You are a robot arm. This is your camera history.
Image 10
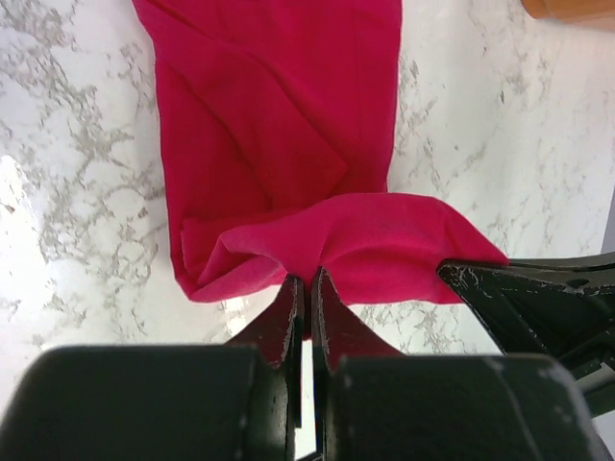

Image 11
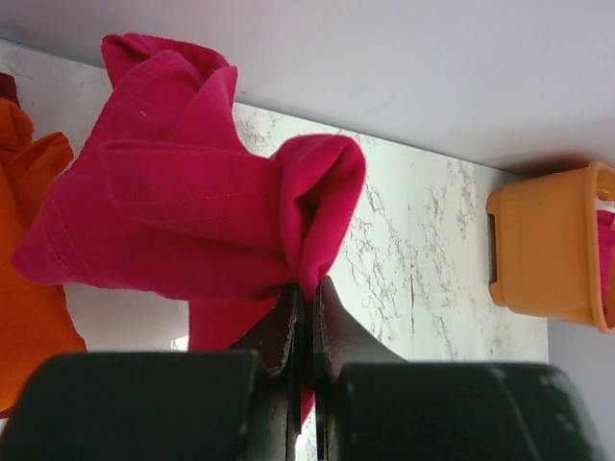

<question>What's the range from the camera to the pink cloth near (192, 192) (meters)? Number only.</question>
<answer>0.127</answer>
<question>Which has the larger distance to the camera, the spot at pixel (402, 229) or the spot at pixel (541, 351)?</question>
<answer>spot at pixel (541, 351)</answer>
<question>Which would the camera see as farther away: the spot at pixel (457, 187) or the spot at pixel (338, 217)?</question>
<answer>spot at pixel (457, 187)</answer>
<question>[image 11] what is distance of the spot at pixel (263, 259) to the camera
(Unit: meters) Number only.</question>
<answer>0.133</answer>
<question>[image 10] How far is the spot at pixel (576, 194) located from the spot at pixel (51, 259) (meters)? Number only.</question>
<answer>0.607</answer>
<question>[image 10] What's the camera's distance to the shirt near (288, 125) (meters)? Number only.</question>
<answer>0.278</answer>
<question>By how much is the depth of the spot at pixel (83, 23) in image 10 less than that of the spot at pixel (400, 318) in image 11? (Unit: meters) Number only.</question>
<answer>0.304</answer>
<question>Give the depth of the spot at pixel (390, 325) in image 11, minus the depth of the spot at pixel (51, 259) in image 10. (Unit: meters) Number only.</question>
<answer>0.265</answer>
